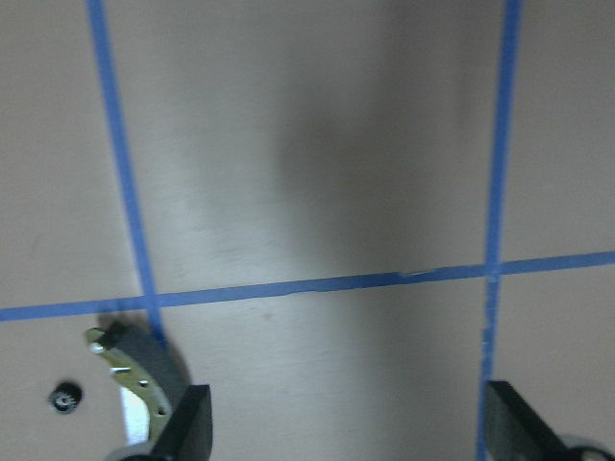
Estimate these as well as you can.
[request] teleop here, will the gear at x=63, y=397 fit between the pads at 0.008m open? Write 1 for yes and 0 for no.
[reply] 0
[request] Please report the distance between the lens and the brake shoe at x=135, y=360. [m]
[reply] around 0.291m
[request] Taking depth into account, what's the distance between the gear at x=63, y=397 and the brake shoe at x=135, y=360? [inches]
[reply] around 3.1in
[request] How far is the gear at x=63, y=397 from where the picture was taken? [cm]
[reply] around 32.2cm
